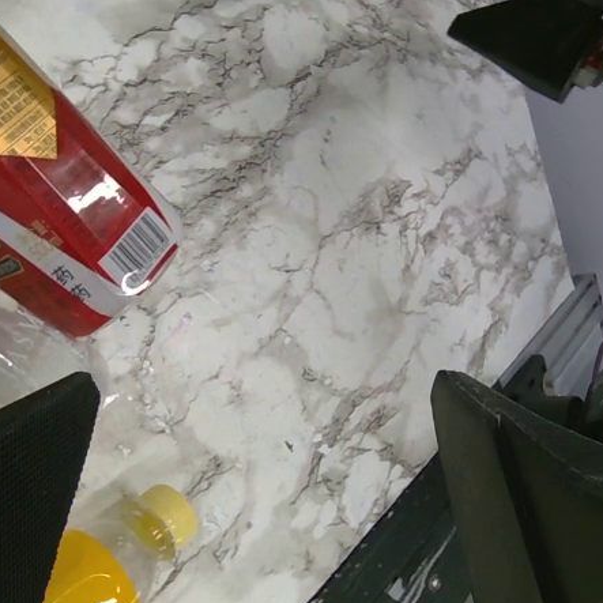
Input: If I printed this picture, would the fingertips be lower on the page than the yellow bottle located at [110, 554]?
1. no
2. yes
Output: 1
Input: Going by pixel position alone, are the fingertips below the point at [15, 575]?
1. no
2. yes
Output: 1
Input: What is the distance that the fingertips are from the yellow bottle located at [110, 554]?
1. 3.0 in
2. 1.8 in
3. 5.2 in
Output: 3
